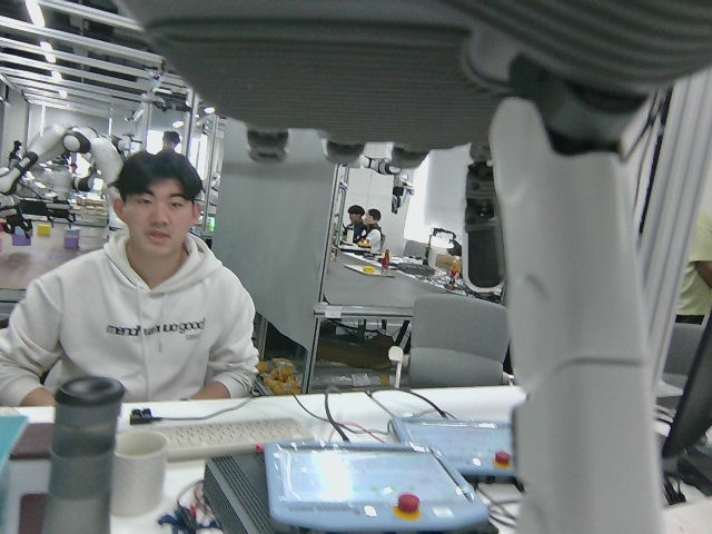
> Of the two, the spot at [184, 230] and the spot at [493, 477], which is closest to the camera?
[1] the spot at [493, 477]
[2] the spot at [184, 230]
1
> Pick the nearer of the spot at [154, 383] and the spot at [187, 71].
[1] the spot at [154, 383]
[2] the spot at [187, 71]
2
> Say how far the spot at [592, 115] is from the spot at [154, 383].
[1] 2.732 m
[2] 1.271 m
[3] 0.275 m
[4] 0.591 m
2
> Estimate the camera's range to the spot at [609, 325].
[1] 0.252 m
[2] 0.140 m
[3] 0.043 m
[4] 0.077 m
4
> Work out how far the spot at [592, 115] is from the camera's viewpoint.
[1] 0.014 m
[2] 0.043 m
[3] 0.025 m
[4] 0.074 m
4
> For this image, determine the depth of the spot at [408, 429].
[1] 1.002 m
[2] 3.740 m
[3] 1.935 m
1
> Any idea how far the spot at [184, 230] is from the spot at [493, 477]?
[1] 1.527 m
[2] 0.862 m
2
